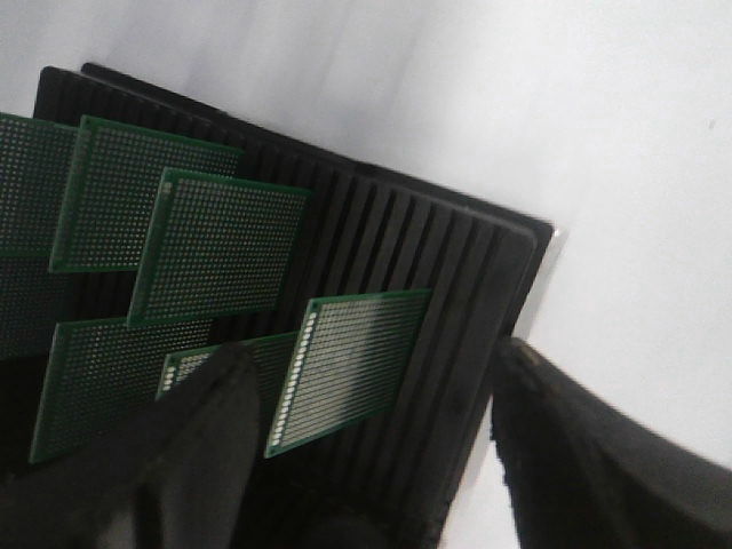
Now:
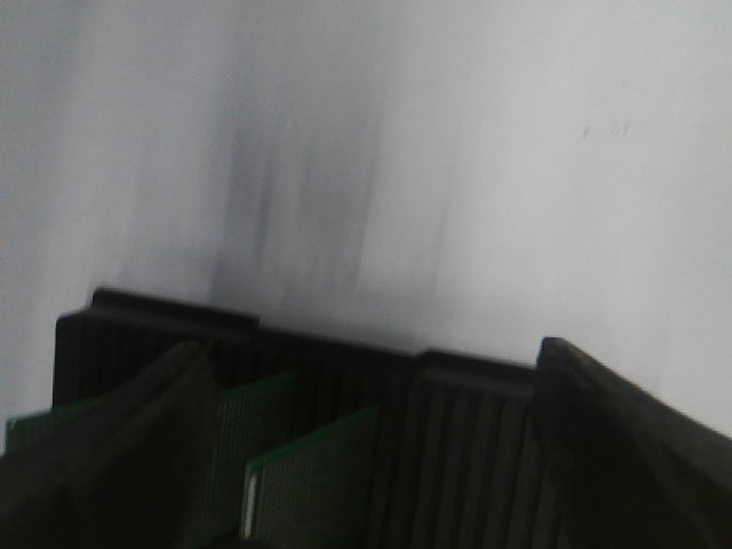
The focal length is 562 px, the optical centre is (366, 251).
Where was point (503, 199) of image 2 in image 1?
[469, 34]
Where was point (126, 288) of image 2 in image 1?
[112, 66]
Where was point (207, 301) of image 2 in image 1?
[183, 88]
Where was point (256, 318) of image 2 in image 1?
[224, 109]
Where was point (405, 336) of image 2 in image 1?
[354, 150]
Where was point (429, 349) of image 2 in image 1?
[369, 162]
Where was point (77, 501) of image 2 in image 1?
on the gripper
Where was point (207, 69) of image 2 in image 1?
out of view
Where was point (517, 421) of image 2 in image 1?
[429, 221]
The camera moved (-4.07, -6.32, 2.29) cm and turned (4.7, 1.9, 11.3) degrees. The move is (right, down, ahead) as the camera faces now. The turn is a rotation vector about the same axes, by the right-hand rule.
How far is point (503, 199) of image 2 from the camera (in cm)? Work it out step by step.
In image 1: (469, 34)
Lens distortion: small
Without the rotation = (469, 34) rotated by (-4.7, -1.9, -11.3) degrees = (409, 73)
Shift in y = 73 - 199 = -126 px
Pixels from centre = 73 - 251 = -178 px
Depth = (focal length × move down - pixels from centre × move ahead) / shift = (562 × (-6.32) - (-178) × 2.29) / (-126) = (-3551.84 - (-407.62)) / (-126) = -3144.22 / (-126) = 25.0 cm
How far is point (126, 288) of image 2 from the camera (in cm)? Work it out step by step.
In image 1: (112, 66)
Lens distortion: small
Without the rotation = (112, 66) rotated by (-4.7, -1.9, -11.3) degrees = (68, 167)
Shift in y = 167 - 288 = -121 px
Pixels from centre = 167 - 251 = -84 px
Depth = (focal length × move down - pixels from centre × move ahead) / shift = (562 × (-6.32) - (-84) × 2.29) / (-121) = (-3551.84 - (-192.36)) / (-121) = -3359.48 / (-121) = 27.8 cm
